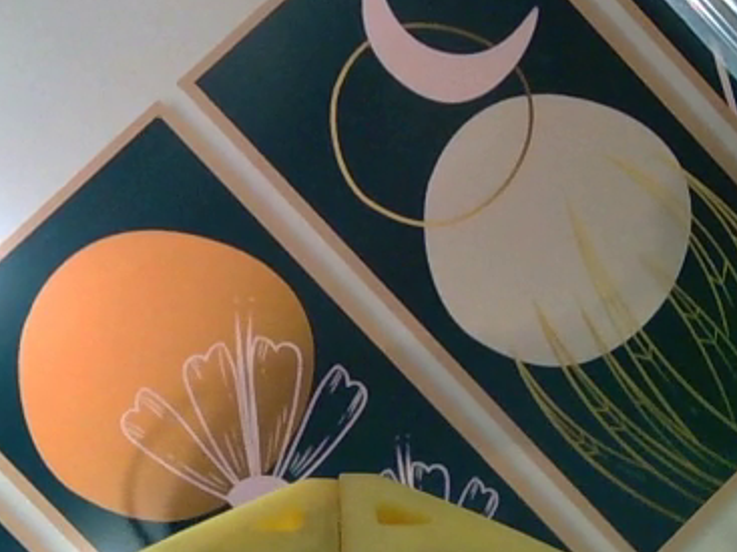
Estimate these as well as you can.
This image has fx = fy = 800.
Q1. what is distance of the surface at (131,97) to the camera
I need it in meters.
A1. Roughly 0.687 meters from the viewpoint.

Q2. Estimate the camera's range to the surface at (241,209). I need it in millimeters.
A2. About 708 millimeters from the camera.

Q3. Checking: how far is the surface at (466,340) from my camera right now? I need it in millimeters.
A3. About 741 millimeters from the camera.

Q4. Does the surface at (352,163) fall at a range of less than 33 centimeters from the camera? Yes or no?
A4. no

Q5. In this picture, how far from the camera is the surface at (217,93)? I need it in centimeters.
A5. Close to 69.8 centimeters.

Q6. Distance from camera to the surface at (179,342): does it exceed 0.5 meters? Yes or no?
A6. yes

